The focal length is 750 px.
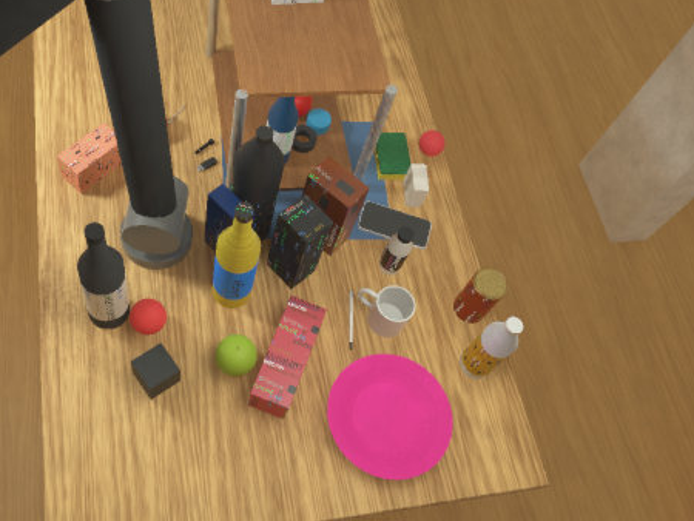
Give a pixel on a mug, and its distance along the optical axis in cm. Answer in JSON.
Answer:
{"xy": [392, 307], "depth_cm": 149.7}

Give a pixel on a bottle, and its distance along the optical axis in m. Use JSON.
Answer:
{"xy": [397, 252], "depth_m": 1.454}

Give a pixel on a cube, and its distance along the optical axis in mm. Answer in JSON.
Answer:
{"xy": [156, 370], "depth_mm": 1280}

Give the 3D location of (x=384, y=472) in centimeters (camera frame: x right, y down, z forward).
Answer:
(6.4, 37.0, 132.5)

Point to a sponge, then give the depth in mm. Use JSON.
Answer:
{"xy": [392, 156], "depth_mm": 1641}

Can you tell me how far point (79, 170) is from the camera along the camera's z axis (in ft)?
4.652

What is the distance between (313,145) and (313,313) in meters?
0.413

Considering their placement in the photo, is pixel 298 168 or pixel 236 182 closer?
pixel 236 182

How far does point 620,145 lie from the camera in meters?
2.752

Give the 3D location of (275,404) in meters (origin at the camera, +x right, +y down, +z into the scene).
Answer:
(-0.125, 0.249, 1.297)

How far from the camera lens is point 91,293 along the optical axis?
4.030 ft

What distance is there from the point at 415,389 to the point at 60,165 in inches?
31.95

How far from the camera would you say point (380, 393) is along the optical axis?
4.618 ft

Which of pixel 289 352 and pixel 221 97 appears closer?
pixel 289 352

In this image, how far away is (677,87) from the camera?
2457mm

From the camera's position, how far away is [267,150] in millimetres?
1270

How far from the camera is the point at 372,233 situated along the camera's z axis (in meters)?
1.568

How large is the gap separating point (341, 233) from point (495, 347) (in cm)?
35.7

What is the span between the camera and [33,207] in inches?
96.65

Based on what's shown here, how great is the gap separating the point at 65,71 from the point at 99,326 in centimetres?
61.6
